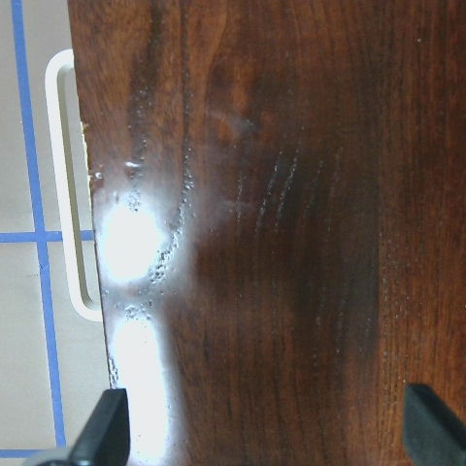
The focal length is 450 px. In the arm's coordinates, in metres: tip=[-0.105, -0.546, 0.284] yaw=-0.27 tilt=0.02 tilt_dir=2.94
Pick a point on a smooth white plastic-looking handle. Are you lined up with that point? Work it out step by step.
Smooth white plastic-looking handle: at (62, 62)
Spot straight below the gripper: (255, 327)
Error right in the image: about -0.109 m
Error up in the image: about 0.148 m
Image right, in the arm's axes = (cos(yaw), sin(yaw)) = (cos(-0.27), sin(-0.27)) = (0.964, -0.267)
Image up, in the arm's axes = (-sin(yaw), cos(yaw)) = (0.267, 0.964)
Move = error right * image right + error up * image up = -0.109 * (0.964, -0.267) + 0.148 * (0.267, 0.964) = (-0.066, 0.172) m
Goal = tip + move = (-0.105, -0.546) + (-0.066, 0.172) = (-0.171, -0.374) m
Length of the move = sqrt((-0.066)^2 + 0.172^2) = 0.184 m
Lined up (within 0.02 m)? 0.184 >= 0.02, so no
